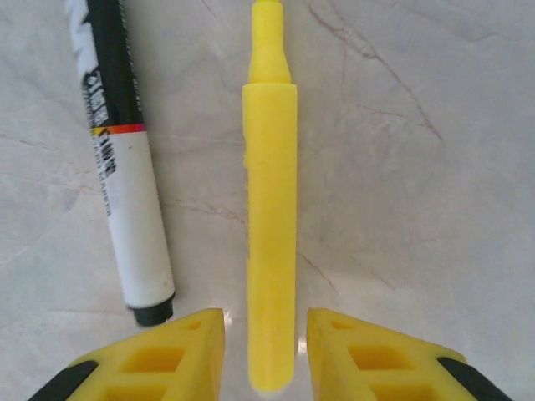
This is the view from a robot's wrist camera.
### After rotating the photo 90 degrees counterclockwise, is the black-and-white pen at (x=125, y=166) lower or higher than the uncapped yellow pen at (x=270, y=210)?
lower

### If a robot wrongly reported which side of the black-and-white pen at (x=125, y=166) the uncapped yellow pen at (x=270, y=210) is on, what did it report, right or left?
left

